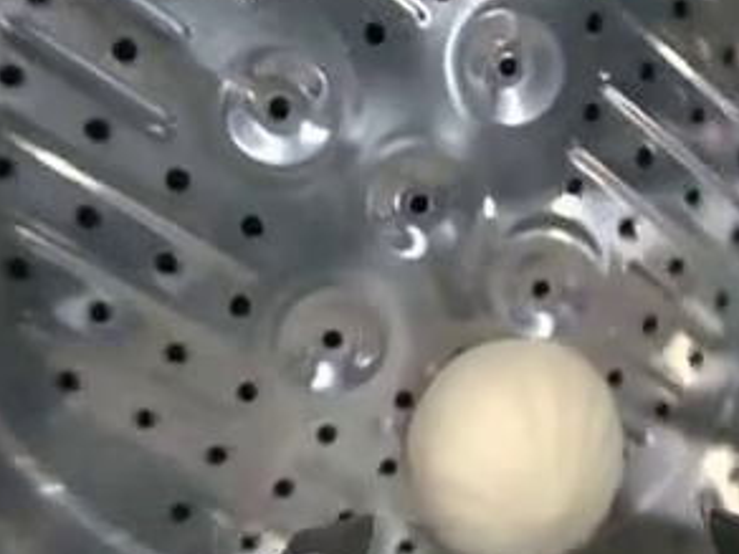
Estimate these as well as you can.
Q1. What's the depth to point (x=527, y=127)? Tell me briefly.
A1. Depth: 26.6 cm.

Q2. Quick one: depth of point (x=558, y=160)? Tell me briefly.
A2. The depth is 27.0 cm.

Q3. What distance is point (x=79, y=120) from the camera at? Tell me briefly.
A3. Roughly 24.7 cm.

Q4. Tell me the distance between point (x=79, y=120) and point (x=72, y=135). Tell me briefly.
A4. Looks like 0.5 cm.

